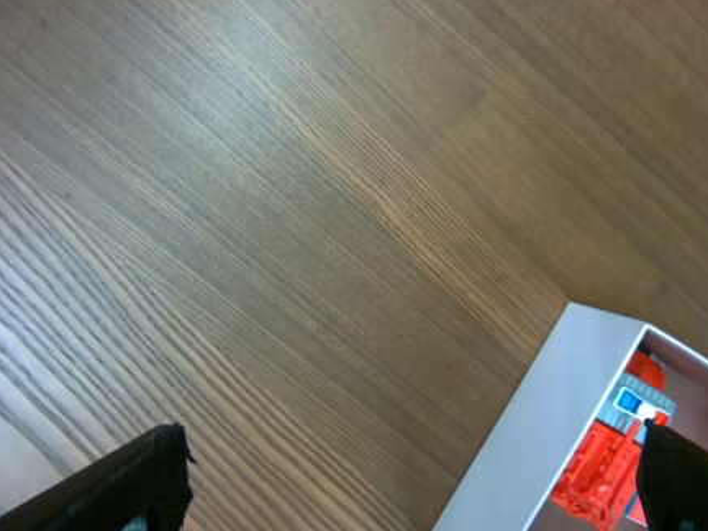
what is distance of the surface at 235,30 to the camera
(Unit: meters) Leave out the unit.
0.322
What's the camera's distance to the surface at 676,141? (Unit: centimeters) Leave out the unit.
31.9
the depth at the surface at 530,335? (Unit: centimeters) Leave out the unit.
32.3
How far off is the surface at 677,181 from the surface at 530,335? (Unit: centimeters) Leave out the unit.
13.9
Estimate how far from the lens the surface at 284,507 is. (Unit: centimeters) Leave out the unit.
33.0
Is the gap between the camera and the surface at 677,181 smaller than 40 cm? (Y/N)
Y
